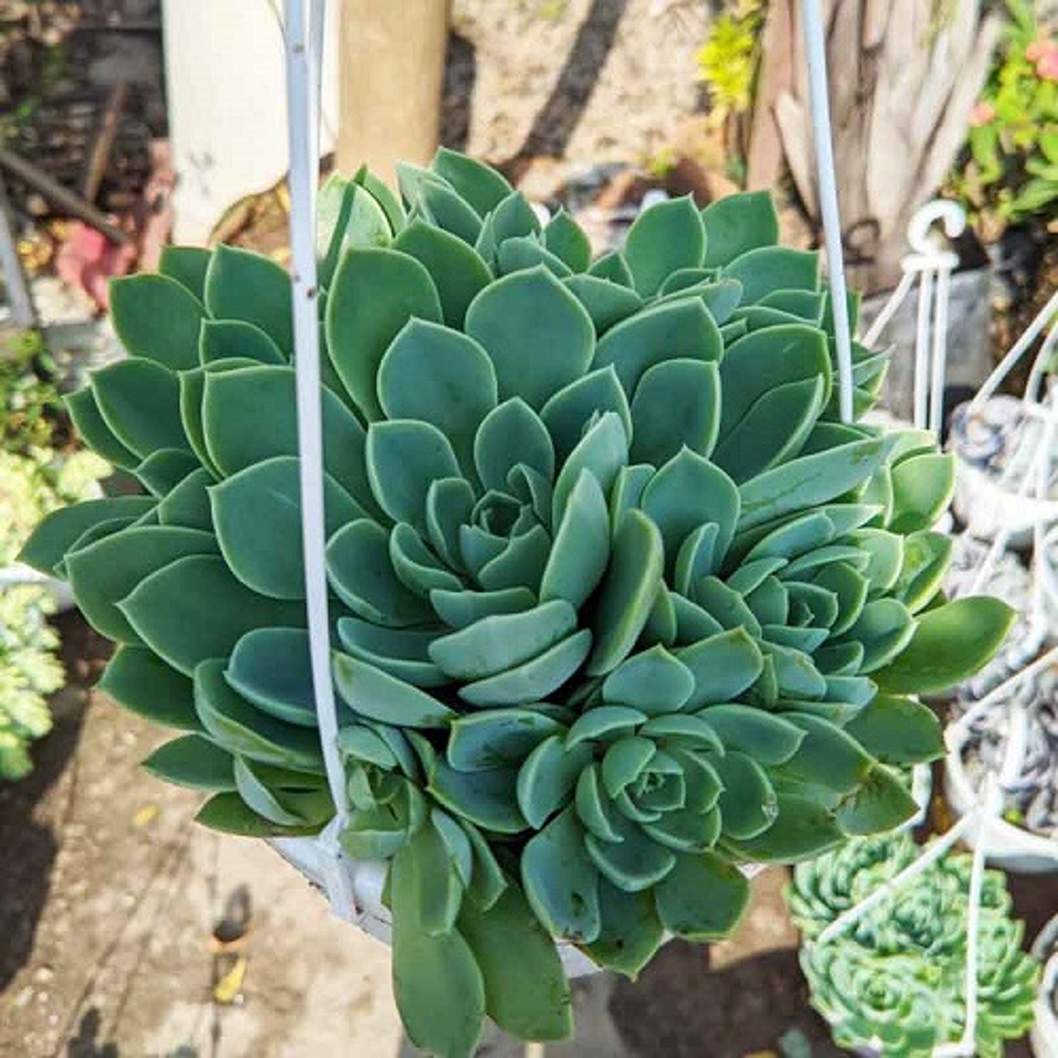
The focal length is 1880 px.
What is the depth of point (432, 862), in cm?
54.1
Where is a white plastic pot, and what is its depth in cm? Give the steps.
Position in the image: (375, 885)
Endpoints: (269, 843), (752, 877)
Span in pixels = sqrt((752 - 269)^2 + (877 - 843)^2) = 484 px
Actual span: about 15.0 cm
Distance = focal length * actual span / span in pixels = 1880 * 15.0 / 484 = 58.3 cm
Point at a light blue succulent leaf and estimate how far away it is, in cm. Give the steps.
Position in the image: (197, 623)
Endpoints: (121, 610), (303, 610)
Span in pixels = 303 - 121 = 182 px
Actual span: about 5.4 cm
Distance = focal length * actual span / span in pixels = 1880 * 5.4 / 182 = 55.8 cm
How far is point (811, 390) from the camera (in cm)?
57.9
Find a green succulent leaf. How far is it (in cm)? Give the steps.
Position in the image: (949, 646)
Endpoints: (883, 688), (1006, 606)
Span in pixels = sqrt((1006 - 883)^2 + (688 - 606)^2) = 148 px
Actual span: about 4.8 cm
Distance = focal length * actual span / span in pixels = 1880 * 4.8 / 148 = 61.0 cm
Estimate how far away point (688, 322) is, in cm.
58.1
